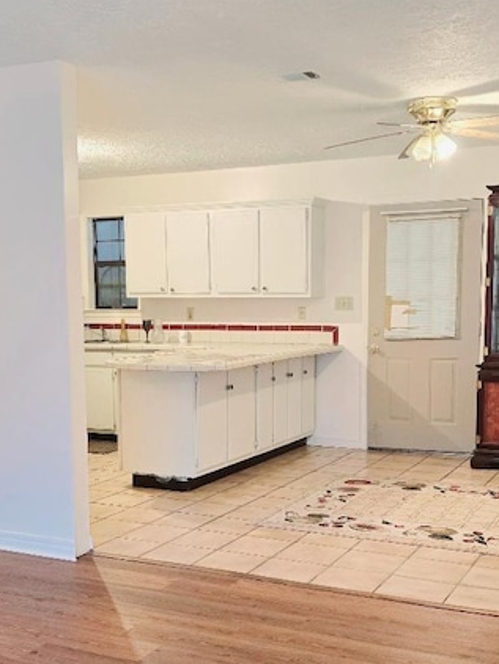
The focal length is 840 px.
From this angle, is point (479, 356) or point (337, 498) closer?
point (337, 498)

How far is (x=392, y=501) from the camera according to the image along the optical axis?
5.38 meters

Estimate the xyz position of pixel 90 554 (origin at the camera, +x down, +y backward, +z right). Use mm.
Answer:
(1166, -4286, -831)

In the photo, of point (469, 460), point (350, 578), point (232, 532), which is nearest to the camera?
point (350, 578)

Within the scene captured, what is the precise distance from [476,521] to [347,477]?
1.40 m

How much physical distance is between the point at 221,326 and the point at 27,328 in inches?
139

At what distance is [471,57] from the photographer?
164 inches

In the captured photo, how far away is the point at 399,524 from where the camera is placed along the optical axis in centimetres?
481

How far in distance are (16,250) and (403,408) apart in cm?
396

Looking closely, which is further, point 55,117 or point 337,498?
point 337,498

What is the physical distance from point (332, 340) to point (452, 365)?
1.05 metres

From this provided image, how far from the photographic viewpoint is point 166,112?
5.33 meters

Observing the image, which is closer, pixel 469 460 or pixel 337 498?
pixel 337 498

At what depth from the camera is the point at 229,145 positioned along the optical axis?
646cm

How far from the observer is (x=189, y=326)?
7876 millimetres

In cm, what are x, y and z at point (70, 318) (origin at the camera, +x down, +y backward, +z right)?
(-6, -420, -90)

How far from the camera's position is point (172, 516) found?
5015 mm

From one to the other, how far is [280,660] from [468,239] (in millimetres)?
4699

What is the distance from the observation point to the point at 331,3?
11.2 ft

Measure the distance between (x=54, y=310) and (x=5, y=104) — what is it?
1062mm

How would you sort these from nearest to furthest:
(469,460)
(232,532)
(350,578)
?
(350,578) < (232,532) < (469,460)

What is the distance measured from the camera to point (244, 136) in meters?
6.10

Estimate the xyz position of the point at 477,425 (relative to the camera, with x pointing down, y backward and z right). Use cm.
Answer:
(73, -644, 176)
